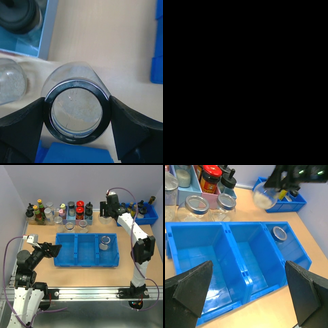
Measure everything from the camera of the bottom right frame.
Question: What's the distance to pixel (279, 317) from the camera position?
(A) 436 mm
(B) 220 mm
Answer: A

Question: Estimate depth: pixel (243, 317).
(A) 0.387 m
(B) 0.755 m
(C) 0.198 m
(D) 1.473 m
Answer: A

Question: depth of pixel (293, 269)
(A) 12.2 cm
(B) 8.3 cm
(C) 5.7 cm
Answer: A

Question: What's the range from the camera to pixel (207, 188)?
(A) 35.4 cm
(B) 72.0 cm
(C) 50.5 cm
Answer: C

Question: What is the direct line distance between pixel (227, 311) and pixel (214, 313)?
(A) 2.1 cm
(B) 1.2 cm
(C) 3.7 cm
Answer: C

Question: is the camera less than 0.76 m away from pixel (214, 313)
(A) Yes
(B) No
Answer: A

